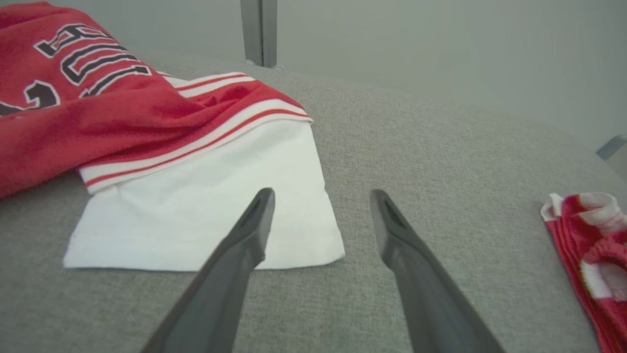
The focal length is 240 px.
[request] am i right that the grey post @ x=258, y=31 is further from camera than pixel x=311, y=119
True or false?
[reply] true
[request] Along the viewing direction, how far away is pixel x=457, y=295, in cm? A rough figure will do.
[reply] 6 cm
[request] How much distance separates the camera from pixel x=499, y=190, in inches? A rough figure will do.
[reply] 7 in
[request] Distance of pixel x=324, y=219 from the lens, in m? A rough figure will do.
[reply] 0.15 m
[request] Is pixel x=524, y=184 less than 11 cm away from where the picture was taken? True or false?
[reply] false
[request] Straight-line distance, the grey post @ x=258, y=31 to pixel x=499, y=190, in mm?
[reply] 542 mm
